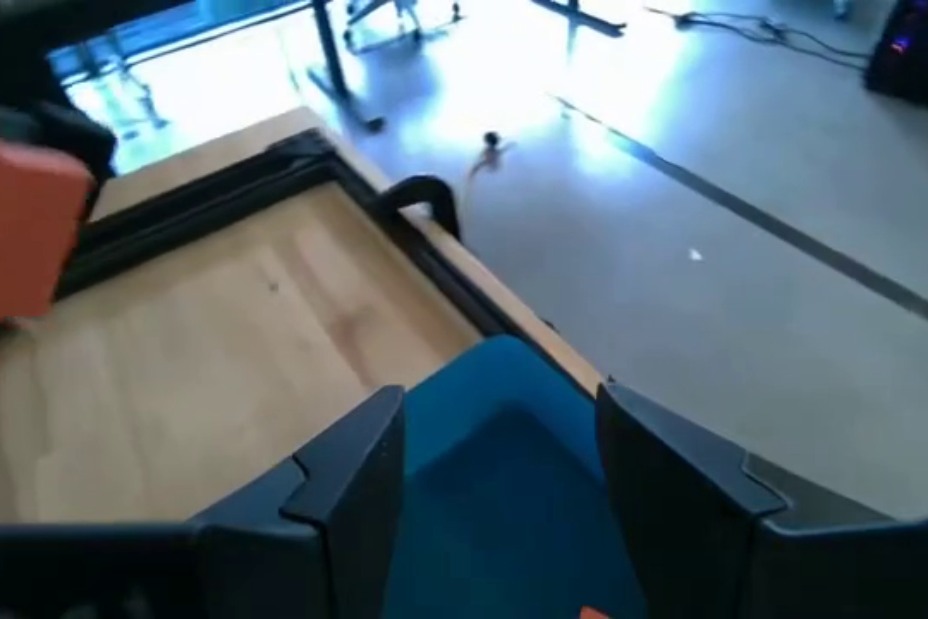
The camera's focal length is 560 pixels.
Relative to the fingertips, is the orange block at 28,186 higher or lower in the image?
Higher.
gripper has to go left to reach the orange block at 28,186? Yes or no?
Yes.
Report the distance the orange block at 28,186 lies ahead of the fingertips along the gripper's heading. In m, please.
Approx. 0.102 meters.
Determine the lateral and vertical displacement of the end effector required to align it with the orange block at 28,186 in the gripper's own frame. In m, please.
Left: 0.160 meters; up: 0.029 meters.
